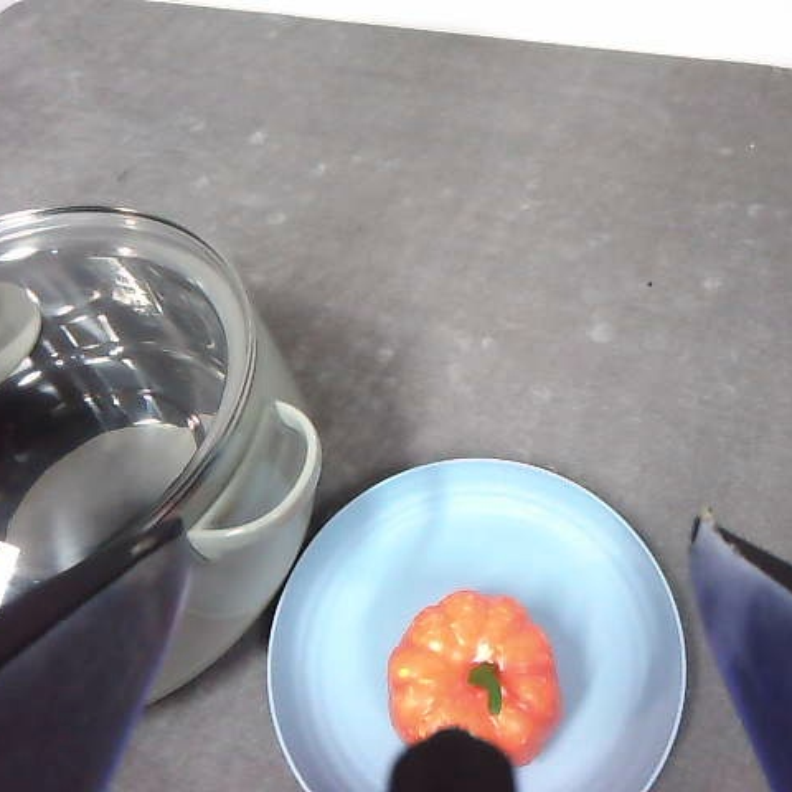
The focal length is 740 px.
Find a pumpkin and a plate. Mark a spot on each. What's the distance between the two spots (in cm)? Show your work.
Pumpkin: at (476, 669), depth ≈ 31.7 cm
Plate: at (396, 563), depth ≈ 41.0 cm
Offset in the image plane ≈ 4.6 cm
Depth offset = 41.0 - 31.7 = 9.3 cm
Distance = sqrt(offset in the image plane^2 + depth offset^2) = sqrt(4.6^2 + 9.3^2) = 10.4 cm
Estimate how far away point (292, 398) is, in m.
0.362
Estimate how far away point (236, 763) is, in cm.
36.1
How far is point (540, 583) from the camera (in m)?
0.396
